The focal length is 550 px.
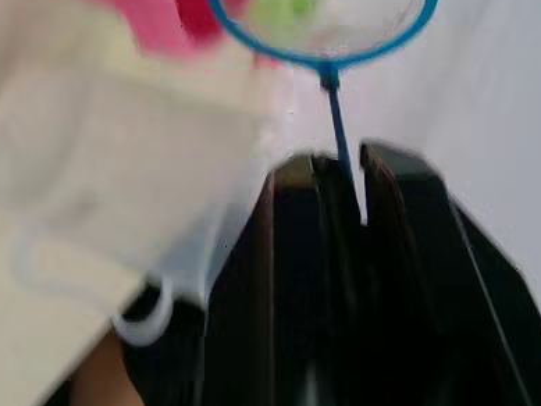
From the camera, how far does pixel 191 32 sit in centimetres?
14.1

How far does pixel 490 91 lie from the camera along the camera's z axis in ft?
2.12

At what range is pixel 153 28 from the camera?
0.541ft

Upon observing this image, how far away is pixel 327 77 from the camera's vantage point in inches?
5.71

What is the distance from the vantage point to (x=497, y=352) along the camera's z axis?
0.189ft

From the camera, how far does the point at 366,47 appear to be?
0.406 feet

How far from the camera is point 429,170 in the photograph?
0.240 ft

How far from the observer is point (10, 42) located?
240 millimetres

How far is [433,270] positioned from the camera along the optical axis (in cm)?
6.0
